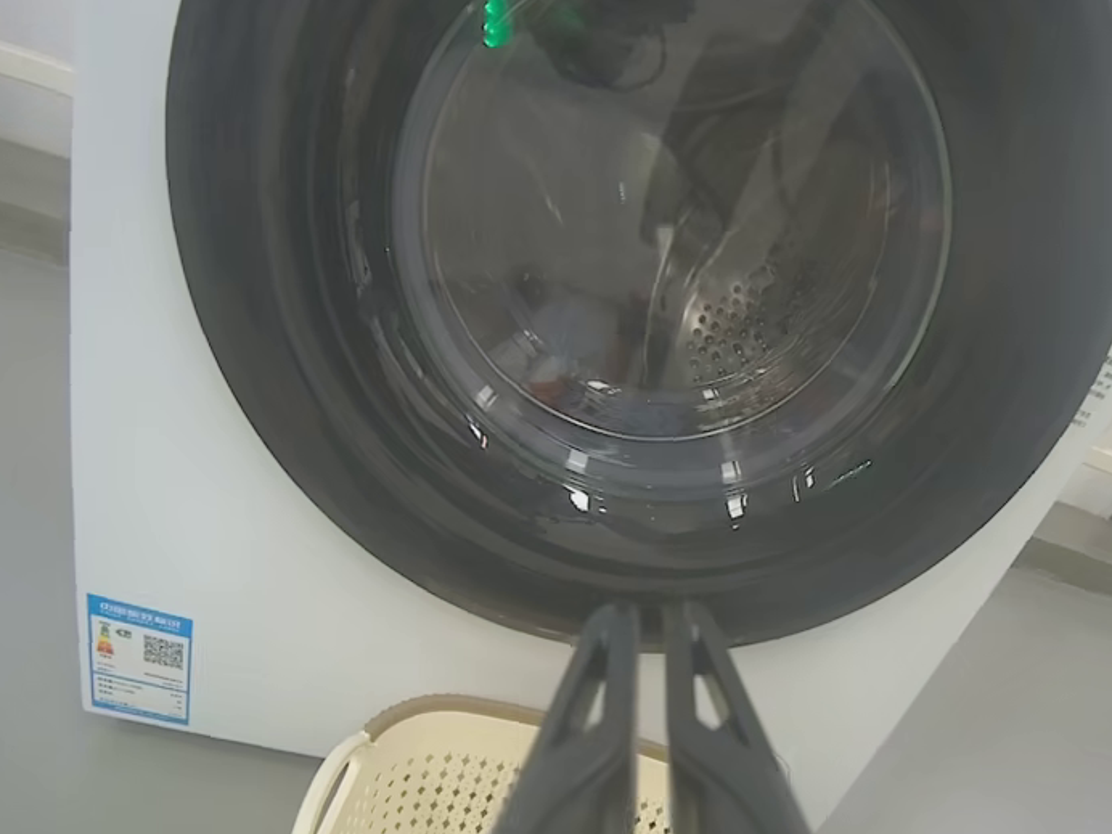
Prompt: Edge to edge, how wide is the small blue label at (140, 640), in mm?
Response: Probably around 67 mm.

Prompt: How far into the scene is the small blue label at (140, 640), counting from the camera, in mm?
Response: Roughly 508 mm.

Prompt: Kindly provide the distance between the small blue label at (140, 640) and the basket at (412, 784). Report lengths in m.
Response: Estimated: 0.203 m.

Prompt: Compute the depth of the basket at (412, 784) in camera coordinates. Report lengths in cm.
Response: Looks like 52.3 cm.

